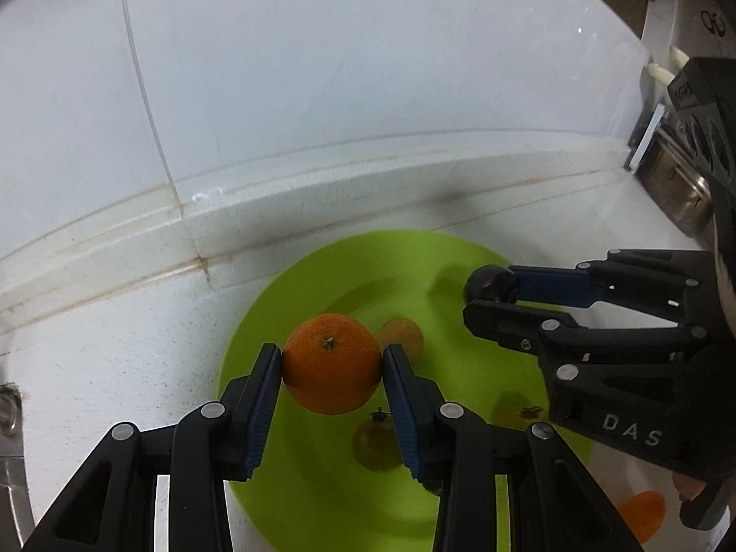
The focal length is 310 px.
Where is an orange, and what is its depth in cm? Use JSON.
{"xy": [332, 369], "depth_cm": 10.5}
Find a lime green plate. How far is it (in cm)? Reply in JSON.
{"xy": [335, 512], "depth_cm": 11.4}
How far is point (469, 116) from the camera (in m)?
0.218
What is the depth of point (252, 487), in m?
0.114
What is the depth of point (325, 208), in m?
0.223
